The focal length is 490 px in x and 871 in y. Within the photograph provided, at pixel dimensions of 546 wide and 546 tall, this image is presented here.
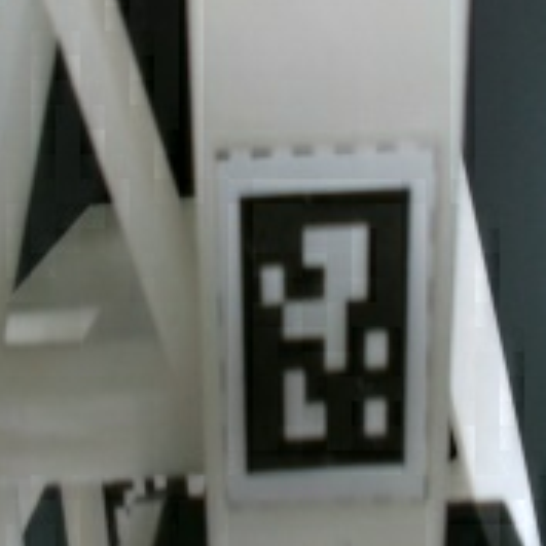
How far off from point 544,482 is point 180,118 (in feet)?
0.605

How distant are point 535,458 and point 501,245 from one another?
6.1 cm

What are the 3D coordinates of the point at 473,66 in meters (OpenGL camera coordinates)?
(0.078, 0.045, -0.188)

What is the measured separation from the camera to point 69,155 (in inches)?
7.93

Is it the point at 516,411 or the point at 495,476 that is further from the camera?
the point at 516,411

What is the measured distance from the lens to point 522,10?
0.183 m

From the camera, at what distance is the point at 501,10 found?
184 millimetres

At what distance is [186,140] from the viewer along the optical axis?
0.645ft

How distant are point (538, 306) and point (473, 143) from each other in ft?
0.166

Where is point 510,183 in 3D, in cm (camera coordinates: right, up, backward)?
(9.6, 2.0, -19.6)

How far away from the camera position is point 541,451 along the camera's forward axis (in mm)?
217

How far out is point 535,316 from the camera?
0.206m

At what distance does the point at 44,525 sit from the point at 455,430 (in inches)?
7.32

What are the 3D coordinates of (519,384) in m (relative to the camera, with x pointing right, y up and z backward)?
(0.108, -0.027, -0.211)

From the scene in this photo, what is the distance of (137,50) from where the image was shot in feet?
0.631

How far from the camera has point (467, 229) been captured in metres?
0.170

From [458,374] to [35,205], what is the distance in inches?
6.84

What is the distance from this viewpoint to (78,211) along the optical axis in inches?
8.09
